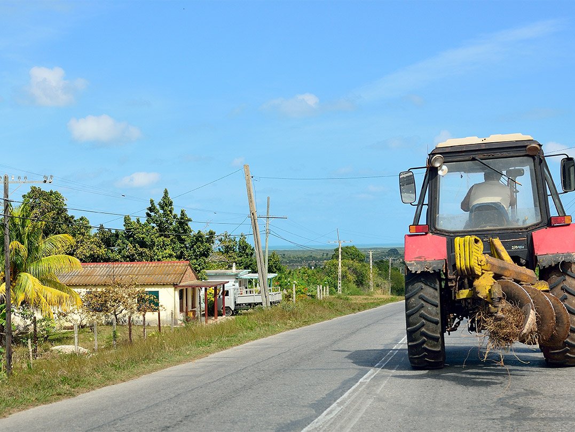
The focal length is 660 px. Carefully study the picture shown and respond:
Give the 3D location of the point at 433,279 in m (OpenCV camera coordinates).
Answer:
(2.32, 1.01, 10.47)

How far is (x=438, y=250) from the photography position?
10.4 meters

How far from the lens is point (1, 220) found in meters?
28.1

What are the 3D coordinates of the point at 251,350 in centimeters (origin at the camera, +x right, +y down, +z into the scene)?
(-89, 330, 1623)

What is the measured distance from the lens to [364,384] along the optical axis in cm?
963

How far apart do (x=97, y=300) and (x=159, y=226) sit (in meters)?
22.4

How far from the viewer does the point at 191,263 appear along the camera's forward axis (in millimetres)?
50672

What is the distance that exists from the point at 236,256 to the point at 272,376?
53.2 m

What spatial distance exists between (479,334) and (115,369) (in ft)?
22.4

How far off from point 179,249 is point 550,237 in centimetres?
4204

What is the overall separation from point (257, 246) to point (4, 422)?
26006 millimetres

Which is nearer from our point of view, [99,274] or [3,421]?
[3,421]

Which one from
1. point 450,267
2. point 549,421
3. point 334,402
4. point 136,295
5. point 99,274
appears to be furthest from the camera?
point 99,274

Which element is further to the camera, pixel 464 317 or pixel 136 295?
pixel 136 295

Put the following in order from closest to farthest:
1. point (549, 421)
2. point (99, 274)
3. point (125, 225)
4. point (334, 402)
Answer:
point (549, 421) < point (334, 402) < point (99, 274) < point (125, 225)

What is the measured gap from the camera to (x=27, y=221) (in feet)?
95.5

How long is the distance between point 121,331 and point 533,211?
96.0ft

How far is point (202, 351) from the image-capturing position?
1601 cm

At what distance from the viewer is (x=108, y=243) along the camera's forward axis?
52.0 metres

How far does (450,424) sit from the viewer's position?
23.0 ft

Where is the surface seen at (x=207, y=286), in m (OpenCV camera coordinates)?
(-5.00, 4.45, 41.49)

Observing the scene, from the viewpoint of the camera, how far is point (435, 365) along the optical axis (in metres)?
10.8

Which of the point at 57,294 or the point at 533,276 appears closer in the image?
the point at 533,276
